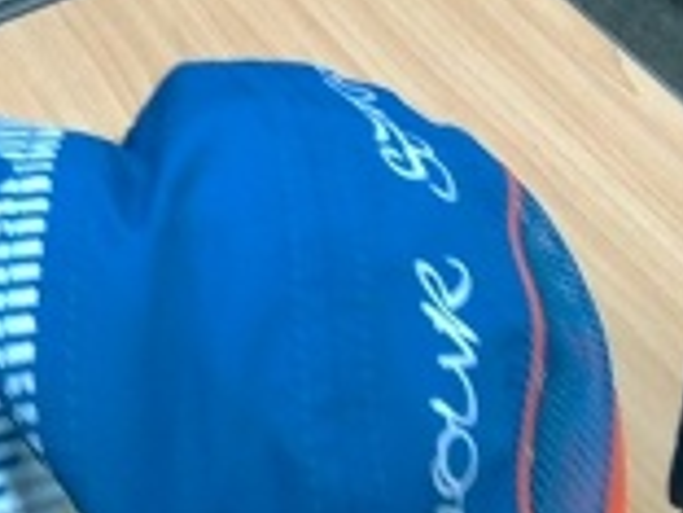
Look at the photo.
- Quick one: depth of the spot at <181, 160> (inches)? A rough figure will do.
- 6 in
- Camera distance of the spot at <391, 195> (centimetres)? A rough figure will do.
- 16 cm
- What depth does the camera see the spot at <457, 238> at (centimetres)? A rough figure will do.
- 16 cm
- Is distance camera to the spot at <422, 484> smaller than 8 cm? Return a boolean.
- false
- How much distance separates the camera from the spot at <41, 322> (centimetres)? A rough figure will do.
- 13 cm
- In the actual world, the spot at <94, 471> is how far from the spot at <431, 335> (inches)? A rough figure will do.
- 2 in
